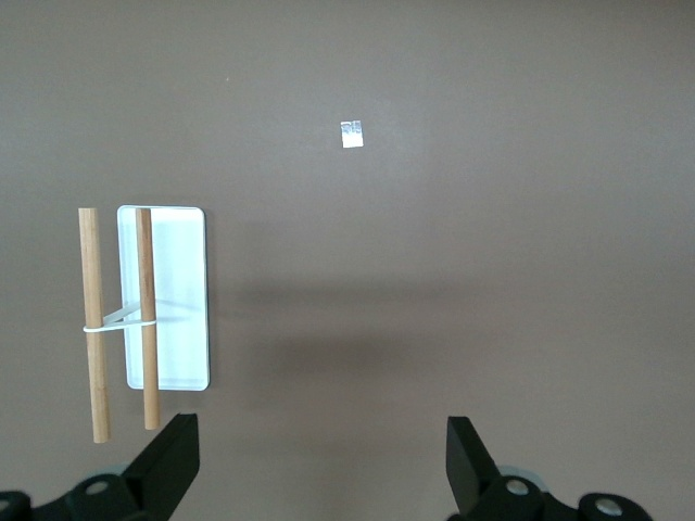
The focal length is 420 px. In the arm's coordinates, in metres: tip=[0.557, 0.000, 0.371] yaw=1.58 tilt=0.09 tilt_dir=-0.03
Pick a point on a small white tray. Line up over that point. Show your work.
Small white tray: at (178, 293)
Spot straight below the gripper: (343, 261)
Gap right in the picture ~ -0.212 m
Gap up in the picture ~ -0.037 m
Picture right, in the arm's axes = (cos(yaw), sin(yaw)) = (cos(1.58), sin(1.58)) = (-0.009, 1.000)
Picture up, in the arm's axes = (-sin(yaw), cos(yaw)) = (-1.000, -0.009)
Move = gap right * picture right + gap up * picture up = -0.212 * (-0.009, 1.000) + (-0.037) * (-1.000, -0.009) = (0.039, -0.212) m
Target = tip + move = (0.557, 0.000) + (0.039, -0.212) = (0.596, -0.212) m
Length of the move = sqrt(0.039**2 + (-0.212)**2) = 0.216 m
Lined up before the move (within 0.02 m)? 0.216 >= 0.02, so no
